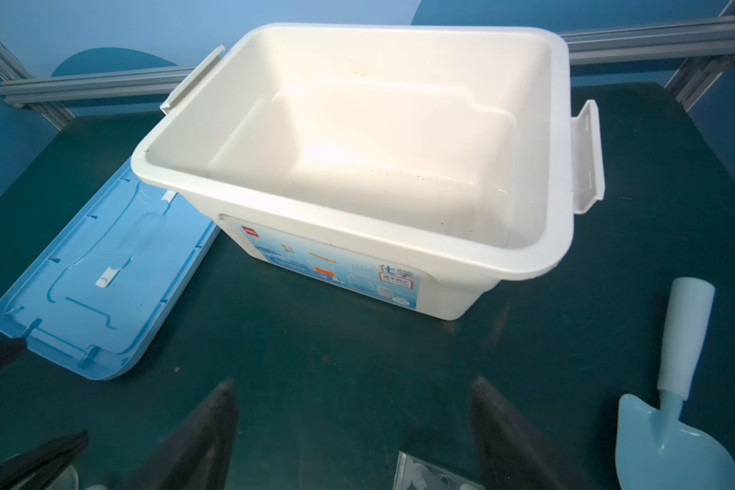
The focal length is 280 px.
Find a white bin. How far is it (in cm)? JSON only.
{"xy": [387, 157], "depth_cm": 40.5}
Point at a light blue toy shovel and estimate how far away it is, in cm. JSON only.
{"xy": [675, 466], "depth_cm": 21.8}
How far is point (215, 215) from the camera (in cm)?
26.2
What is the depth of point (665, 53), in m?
0.36
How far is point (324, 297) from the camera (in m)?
0.34
